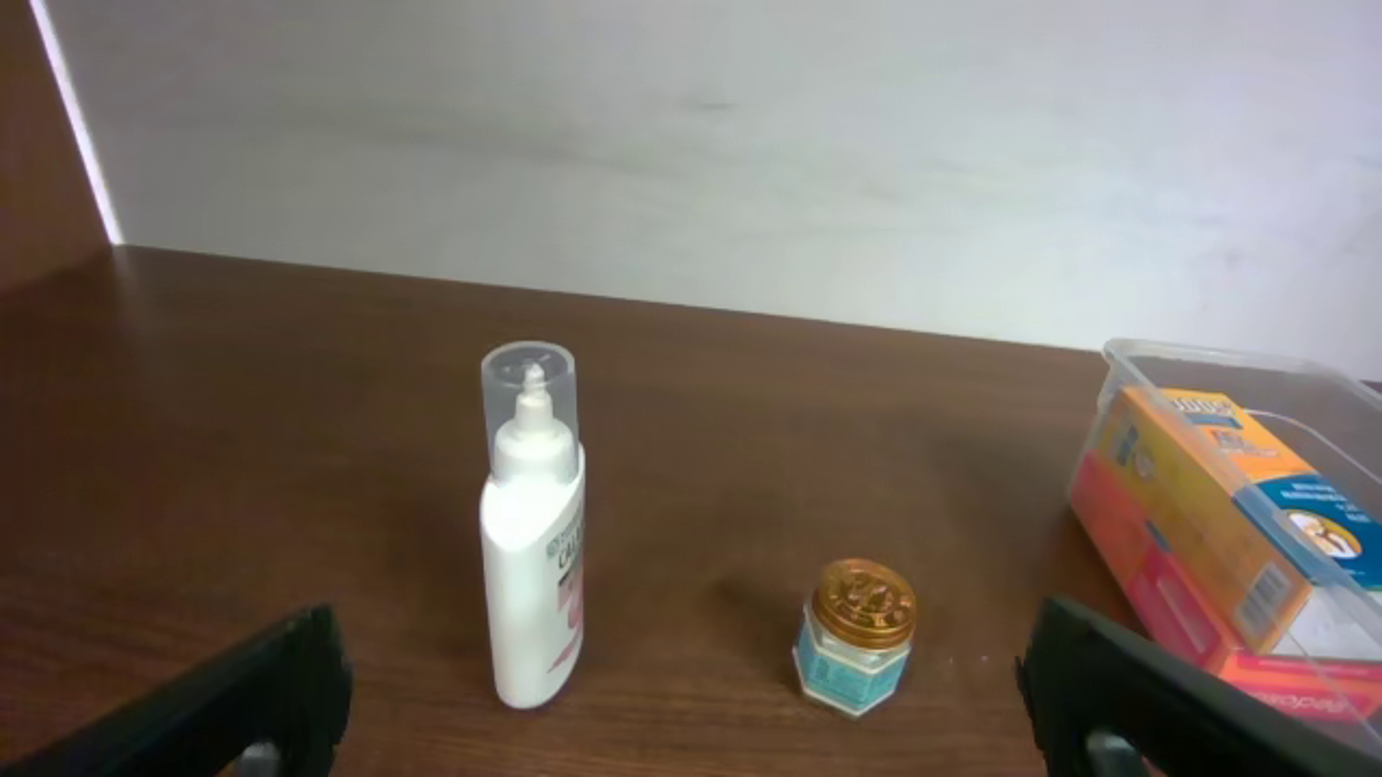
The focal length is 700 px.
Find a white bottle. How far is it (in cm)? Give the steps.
Location: (534, 542)
Endpoints: (480, 525), (581, 525)
Size in pixels = 581 − 480 = 101 px
True size ≈ 3.5 cm
Depth = focal length × true size / size in pixels = 700 × 3.5 / 101 = 24.3 cm
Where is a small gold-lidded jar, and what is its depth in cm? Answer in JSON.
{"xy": [858, 635], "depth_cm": 26.1}
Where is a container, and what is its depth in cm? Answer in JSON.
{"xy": [1210, 359], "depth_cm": 38.5}
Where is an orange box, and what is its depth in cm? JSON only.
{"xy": [1242, 519], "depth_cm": 28.6}
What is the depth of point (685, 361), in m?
0.539
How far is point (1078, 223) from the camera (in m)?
0.577
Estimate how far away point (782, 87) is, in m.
0.543
